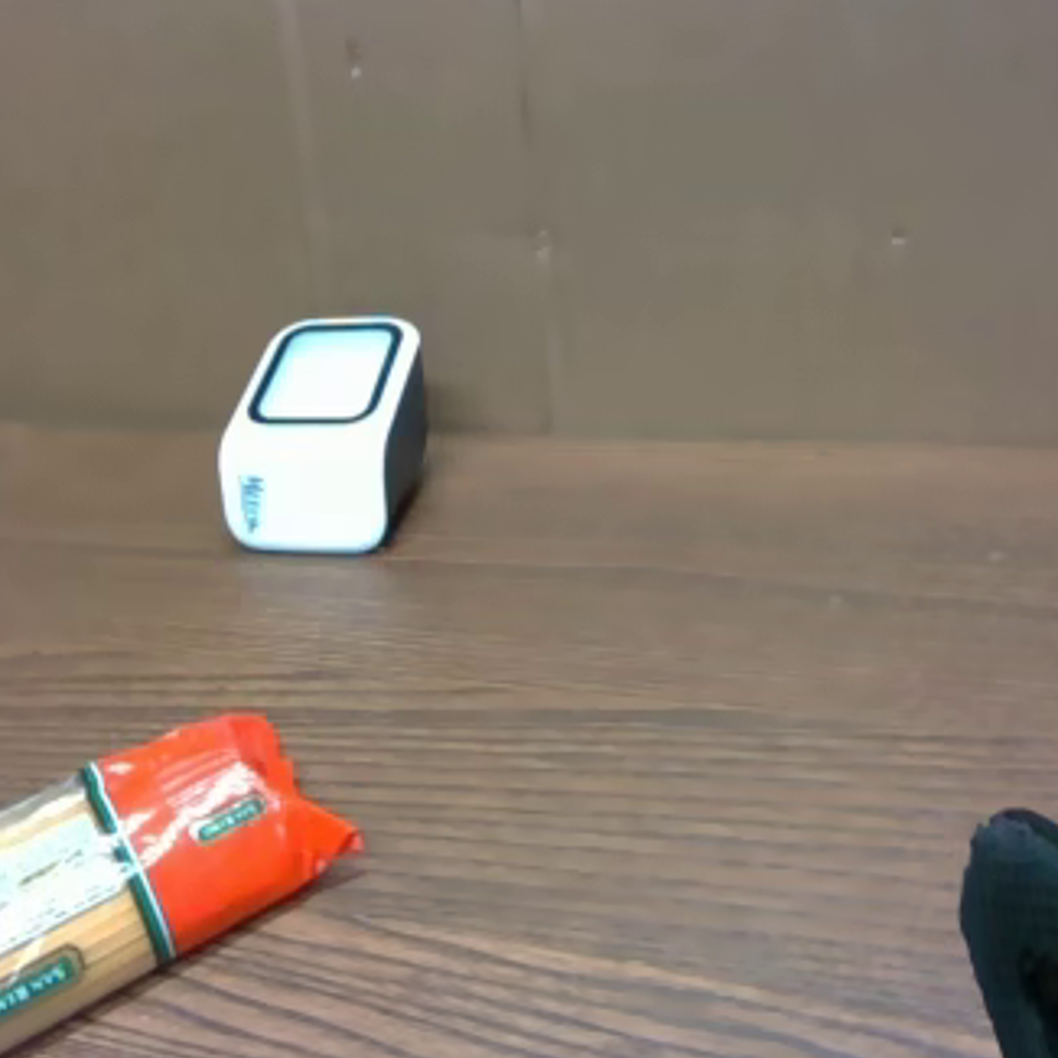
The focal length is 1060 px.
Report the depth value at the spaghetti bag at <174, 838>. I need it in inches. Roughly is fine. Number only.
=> 13
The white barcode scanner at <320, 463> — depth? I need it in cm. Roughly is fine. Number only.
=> 53
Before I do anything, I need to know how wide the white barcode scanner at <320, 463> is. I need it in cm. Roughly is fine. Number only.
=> 11
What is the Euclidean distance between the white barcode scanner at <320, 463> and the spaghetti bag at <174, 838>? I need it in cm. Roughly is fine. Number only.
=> 24
